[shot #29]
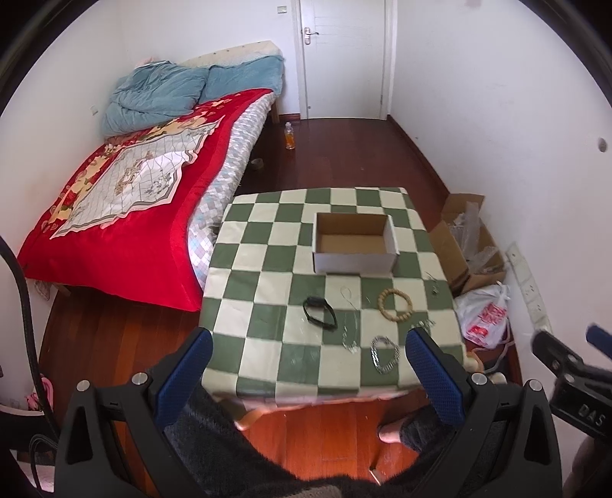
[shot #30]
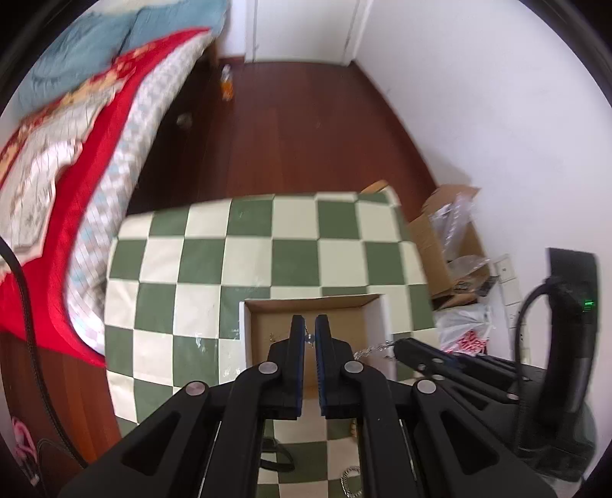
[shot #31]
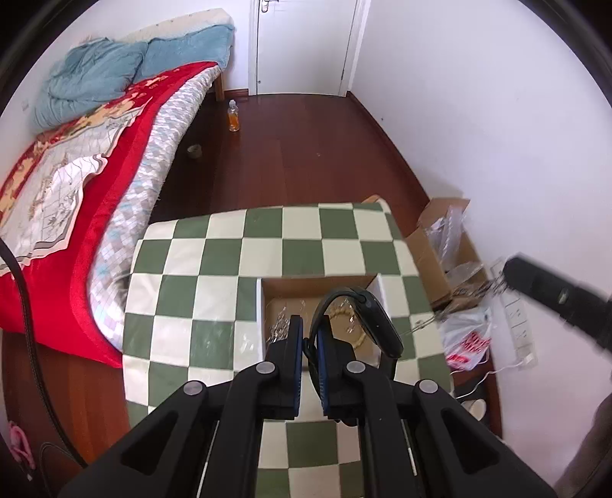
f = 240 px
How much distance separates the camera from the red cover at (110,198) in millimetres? around 409 mm
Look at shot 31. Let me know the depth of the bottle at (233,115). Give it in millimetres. around 1289 mm
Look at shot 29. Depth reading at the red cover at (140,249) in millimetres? around 578 mm
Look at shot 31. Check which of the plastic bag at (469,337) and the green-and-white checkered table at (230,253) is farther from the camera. the plastic bag
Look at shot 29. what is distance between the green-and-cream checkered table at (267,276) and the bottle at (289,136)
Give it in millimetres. around 1537 mm
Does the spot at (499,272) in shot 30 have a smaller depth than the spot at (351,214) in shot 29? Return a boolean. false
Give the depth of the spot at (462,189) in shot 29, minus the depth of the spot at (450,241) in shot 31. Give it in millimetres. 249 mm
